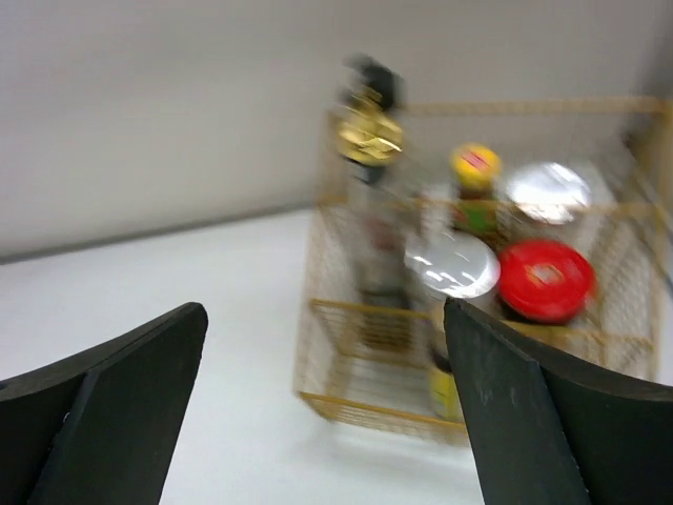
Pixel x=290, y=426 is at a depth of forty-six centimetres.
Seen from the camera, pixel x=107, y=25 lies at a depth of forty-five centimetres.
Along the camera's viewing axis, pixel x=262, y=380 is fifty centimetres out.
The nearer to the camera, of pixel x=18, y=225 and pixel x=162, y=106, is pixel x=162, y=106.
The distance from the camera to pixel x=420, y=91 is fifty-one centimetres.
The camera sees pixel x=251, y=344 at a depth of fifty-three centimetres.
